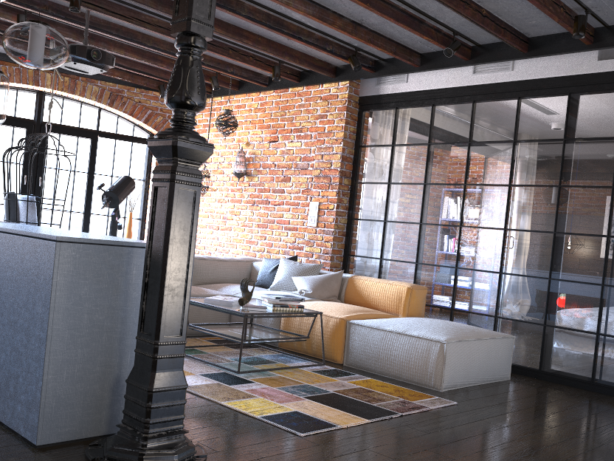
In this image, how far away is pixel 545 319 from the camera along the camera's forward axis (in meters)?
5.27

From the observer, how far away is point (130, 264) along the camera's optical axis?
9.16 ft

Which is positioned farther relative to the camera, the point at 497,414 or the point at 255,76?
the point at 255,76

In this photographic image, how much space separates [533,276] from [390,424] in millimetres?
2469

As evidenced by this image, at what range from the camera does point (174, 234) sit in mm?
2563

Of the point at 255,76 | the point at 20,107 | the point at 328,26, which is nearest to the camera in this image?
the point at 328,26

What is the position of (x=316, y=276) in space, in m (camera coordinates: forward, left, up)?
(6.03, -0.09, -0.43)

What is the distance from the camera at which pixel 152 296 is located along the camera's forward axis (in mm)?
2578

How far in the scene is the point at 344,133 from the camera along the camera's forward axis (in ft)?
21.9

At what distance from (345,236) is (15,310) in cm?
435

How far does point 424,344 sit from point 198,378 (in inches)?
61.7

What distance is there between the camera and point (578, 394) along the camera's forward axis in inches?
189

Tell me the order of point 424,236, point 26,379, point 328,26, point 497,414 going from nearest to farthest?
point 26,379 < point 497,414 < point 328,26 < point 424,236

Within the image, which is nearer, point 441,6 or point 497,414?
point 497,414

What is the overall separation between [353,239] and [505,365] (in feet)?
7.29

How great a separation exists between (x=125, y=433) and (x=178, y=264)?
702mm

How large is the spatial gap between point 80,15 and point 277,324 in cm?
323

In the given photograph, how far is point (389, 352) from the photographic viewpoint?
4671mm

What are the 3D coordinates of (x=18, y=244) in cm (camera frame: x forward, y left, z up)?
(280, 124, -6)

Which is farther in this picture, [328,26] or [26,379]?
[328,26]

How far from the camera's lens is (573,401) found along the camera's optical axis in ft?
14.8

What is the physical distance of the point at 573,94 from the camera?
208 inches

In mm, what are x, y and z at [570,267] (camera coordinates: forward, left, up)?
(5174, -2085, -295)
